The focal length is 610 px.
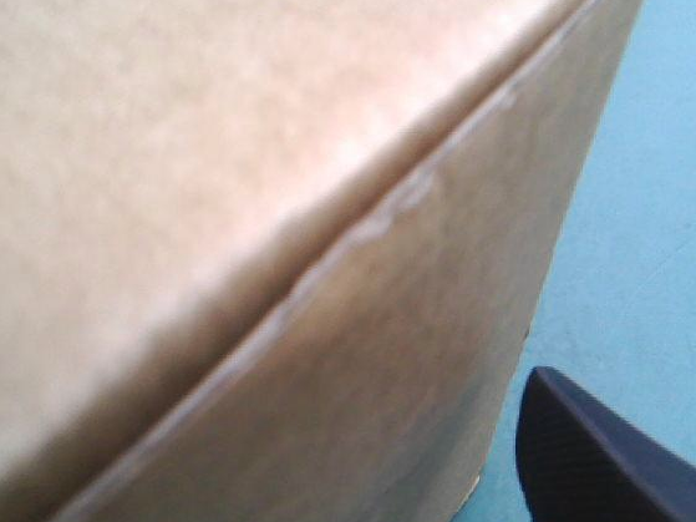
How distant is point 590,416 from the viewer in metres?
0.10

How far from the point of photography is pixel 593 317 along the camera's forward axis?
24.7cm

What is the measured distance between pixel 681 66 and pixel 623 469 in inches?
11.37

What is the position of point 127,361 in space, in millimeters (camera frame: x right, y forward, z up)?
(-17, 48, -8)

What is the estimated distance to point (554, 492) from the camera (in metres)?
0.11

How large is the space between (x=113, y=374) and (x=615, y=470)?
0.07 meters

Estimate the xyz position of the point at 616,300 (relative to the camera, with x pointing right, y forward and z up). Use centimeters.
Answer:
(10.7, 24.9, -1.6)

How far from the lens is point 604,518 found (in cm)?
8.9

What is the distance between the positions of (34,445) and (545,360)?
220mm

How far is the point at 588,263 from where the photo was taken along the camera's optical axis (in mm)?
260

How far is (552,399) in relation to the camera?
0.348ft

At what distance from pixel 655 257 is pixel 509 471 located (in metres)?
0.11

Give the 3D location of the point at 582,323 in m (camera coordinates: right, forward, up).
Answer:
(0.092, 0.246, -0.024)

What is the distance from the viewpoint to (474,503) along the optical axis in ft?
0.71

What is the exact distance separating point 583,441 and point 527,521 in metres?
0.13

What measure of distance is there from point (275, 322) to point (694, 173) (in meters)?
0.28

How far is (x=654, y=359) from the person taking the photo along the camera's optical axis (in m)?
0.24

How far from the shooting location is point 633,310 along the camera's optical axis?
0.25m
